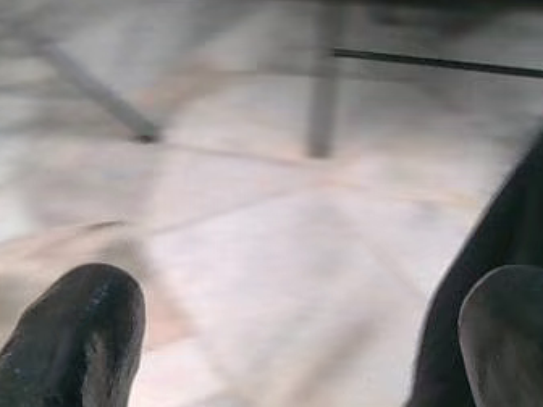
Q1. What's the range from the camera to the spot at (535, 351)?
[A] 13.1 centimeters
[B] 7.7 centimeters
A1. B

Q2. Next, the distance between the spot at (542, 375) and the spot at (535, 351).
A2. 0.4 centimeters

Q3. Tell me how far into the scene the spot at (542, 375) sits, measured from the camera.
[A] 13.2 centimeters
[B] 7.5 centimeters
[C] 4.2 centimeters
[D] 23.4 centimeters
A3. B

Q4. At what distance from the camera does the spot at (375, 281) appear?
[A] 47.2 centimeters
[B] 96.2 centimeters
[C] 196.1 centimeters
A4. B

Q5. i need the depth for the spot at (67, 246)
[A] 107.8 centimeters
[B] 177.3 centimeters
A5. A

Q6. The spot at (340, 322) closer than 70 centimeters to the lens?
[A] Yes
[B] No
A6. B

